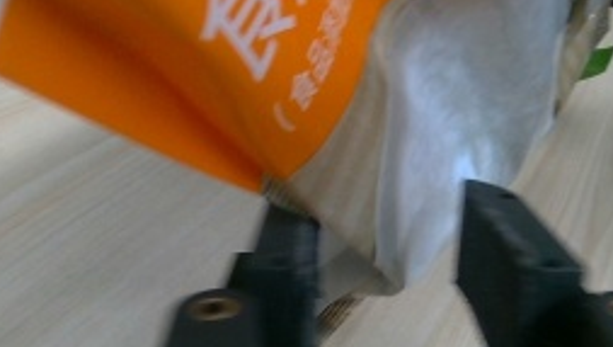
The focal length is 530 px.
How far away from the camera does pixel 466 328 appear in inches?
6.48

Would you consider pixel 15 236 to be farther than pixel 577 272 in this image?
Yes

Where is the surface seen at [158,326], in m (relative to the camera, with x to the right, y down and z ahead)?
(-0.040, 0.042, 0.145)

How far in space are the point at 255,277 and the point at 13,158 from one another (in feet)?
0.423

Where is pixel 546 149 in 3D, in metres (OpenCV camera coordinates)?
(0.112, -0.011, 0.237)

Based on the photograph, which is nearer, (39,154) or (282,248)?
(282,248)

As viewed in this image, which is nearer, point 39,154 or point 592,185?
point 39,154

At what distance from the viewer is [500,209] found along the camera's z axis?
3.50 inches

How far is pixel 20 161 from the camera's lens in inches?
6.71

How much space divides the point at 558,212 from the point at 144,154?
0.164 metres

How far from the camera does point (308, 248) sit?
0.083 metres

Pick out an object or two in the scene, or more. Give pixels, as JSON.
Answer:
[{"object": "pouch", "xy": [340, 47]}]

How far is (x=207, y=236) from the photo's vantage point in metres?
0.167

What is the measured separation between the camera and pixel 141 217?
0.546ft

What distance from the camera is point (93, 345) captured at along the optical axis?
0.138 meters

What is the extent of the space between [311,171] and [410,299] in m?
0.098

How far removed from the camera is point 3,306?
0.140 metres

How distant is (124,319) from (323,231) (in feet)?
0.257
